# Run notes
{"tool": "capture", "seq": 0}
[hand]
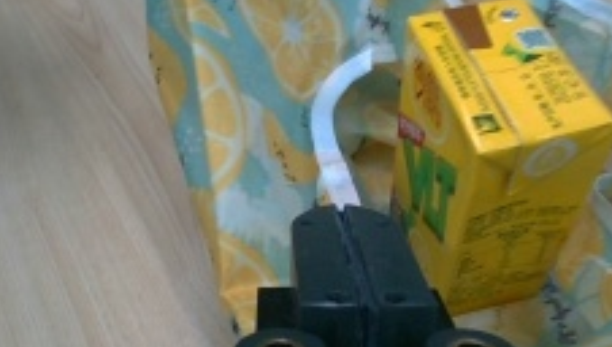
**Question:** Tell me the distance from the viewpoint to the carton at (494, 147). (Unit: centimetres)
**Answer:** 15.5 cm

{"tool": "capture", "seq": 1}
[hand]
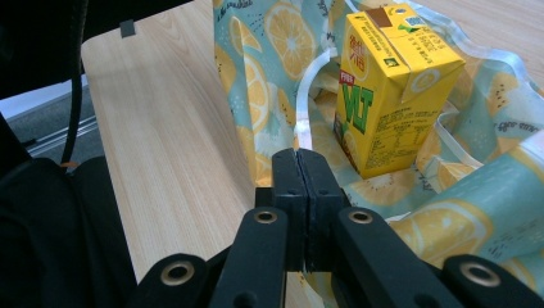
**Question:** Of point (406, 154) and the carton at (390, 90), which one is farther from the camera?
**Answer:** point (406, 154)

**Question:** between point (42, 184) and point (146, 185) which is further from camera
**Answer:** point (42, 184)

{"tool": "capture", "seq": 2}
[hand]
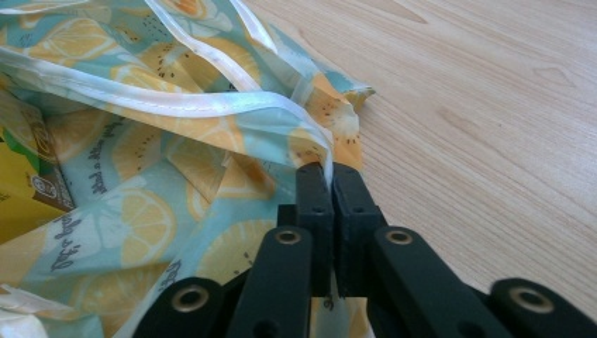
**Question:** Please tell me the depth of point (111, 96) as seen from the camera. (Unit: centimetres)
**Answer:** 10.9 cm

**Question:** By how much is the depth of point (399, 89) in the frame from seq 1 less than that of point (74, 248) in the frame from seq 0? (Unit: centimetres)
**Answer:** 13.4 cm

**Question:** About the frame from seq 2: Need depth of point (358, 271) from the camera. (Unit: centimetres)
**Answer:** 7.9 cm

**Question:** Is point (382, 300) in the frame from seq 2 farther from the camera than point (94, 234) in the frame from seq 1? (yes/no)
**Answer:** no

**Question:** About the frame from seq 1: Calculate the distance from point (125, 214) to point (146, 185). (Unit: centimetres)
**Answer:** 3.0 cm

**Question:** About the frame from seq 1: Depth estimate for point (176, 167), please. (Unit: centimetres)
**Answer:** 25.2 cm

